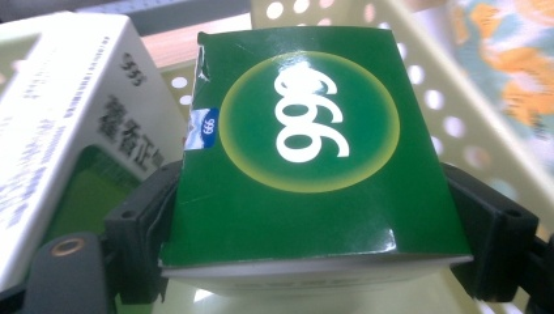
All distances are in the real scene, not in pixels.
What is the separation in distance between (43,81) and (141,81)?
3.5 cm

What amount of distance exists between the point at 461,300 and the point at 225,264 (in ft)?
0.466

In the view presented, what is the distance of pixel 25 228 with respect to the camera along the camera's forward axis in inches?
2.89

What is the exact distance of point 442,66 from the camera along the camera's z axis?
0.119 m

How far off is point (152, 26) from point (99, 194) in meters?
0.083

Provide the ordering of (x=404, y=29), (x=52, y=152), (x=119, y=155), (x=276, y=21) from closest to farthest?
(x=52, y=152), (x=119, y=155), (x=404, y=29), (x=276, y=21)

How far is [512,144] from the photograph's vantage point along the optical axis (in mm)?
101

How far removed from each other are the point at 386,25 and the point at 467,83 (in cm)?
5.0

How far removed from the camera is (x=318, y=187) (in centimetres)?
6.8

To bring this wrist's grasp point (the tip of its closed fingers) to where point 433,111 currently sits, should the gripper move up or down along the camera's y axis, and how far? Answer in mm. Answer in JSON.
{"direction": "up", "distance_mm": 28}

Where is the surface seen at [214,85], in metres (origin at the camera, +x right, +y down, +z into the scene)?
(-0.019, -0.022, 0.085)

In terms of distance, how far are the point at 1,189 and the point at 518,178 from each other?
0.164 metres

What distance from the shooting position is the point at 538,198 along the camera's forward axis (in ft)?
0.314

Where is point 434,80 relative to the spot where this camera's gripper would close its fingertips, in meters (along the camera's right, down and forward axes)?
(0.059, -0.041, 0.010)

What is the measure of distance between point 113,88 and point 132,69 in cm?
1.5

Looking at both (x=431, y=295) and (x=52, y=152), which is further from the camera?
(x=431, y=295)

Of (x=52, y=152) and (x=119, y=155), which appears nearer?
(x=52, y=152)

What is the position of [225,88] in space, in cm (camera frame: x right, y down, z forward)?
(-1.6, -2.1, 8.5)

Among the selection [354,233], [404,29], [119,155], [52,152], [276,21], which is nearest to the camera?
[354,233]

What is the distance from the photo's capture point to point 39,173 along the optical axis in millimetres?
80

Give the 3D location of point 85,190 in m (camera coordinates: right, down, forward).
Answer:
(-0.063, 0.011, 0.093)

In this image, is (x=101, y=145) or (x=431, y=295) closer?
(x=101, y=145)

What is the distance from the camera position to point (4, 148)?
0.274ft

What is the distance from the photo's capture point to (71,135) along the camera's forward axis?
8.6cm

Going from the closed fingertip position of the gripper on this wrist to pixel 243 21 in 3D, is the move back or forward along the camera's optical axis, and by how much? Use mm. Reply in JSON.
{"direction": "forward", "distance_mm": 37}

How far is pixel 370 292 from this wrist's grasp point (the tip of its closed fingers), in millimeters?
85

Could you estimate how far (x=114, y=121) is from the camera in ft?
0.346
